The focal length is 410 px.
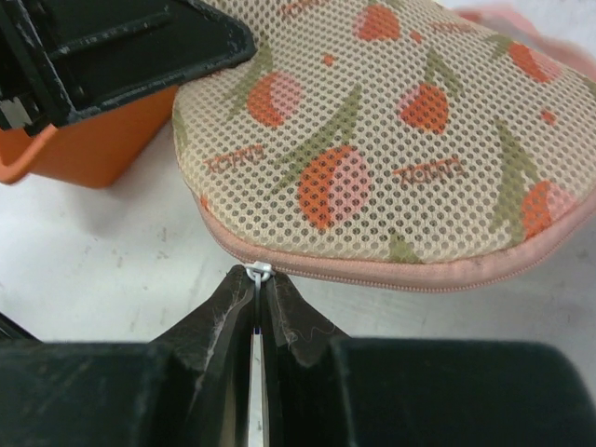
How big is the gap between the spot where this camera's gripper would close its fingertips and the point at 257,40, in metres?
0.097

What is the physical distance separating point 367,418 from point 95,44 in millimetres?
161

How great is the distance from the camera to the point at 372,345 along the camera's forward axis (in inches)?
1.36

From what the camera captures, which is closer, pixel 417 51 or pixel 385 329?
pixel 417 51

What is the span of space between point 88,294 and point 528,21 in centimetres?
44.8

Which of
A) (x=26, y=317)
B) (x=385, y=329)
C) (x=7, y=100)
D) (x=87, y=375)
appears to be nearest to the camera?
(x=87, y=375)

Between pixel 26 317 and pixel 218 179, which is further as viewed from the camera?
pixel 26 317

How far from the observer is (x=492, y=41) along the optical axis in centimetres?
16.5

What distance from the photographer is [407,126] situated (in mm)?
141

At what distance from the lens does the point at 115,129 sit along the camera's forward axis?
0.381 metres

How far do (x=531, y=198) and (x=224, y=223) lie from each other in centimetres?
9.8

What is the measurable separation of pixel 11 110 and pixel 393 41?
0.140 metres

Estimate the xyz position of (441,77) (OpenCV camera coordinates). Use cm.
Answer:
(5.2, -5.3, 15.1)

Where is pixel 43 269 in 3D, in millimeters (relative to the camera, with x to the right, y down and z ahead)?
(-304, 55, 456)

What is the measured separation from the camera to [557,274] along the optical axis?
23.1 centimetres

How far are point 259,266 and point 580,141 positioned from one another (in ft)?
0.388

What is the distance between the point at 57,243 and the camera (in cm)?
46.0

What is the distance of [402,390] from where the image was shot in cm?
3.2

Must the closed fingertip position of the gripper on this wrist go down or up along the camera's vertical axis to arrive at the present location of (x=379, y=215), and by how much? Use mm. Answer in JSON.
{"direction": "up", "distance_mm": 20}

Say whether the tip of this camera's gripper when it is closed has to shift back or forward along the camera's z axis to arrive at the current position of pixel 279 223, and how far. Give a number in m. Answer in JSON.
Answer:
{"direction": "back", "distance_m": 0.022}

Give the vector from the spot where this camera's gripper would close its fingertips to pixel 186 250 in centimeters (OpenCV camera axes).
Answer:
(-8.6, 0.6, 21.2)

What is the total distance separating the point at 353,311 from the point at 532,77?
171 mm

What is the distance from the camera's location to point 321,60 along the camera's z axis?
6.16 inches

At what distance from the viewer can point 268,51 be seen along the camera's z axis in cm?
16.5

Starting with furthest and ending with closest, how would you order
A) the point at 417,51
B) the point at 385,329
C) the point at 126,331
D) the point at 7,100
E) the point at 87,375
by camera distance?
the point at 126,331 → the point at 385,329 → the point at 417,51 → the point at 7,100 → the point at 87,375

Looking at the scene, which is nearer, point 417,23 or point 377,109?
point 377,109

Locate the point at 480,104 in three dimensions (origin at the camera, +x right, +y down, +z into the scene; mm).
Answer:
(64, -42, 148)
